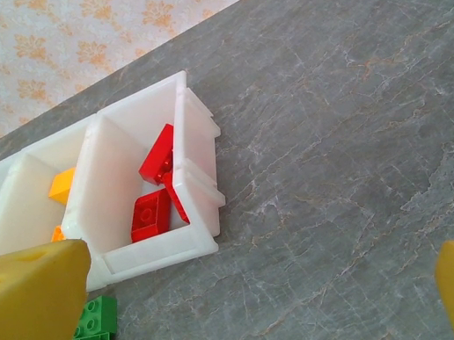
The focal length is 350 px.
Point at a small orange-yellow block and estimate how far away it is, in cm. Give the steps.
Location: (61, 187)
Edges: (57, 200), (65, 171)
Apparent size = √((65 − 57)² + (200 − 171)²) = 30 px
True size ≈ 3.6 cm
Distance = focal length × true size / apparent size = 350 × 3.6 / 30 = 42.0 cm
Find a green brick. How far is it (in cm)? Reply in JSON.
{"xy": [98, 319], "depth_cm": 30.6}
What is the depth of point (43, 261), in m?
0.076
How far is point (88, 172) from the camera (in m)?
0.335
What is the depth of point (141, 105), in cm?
37.9
